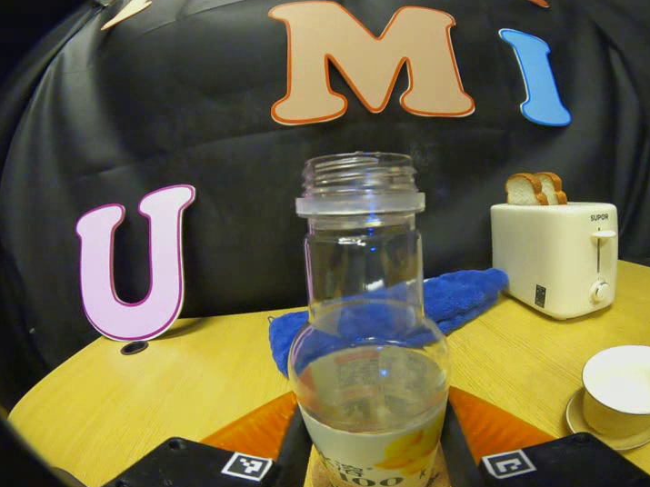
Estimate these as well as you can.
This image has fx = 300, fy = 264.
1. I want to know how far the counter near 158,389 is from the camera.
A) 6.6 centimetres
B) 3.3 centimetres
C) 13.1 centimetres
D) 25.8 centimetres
D
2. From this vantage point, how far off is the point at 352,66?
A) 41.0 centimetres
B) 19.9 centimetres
A
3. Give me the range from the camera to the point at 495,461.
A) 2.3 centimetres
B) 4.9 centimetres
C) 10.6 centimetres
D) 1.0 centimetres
B
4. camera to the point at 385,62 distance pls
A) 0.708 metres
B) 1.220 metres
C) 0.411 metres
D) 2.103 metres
C
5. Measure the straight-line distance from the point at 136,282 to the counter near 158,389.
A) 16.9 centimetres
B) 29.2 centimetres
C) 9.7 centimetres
B
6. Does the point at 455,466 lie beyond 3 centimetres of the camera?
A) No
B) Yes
B
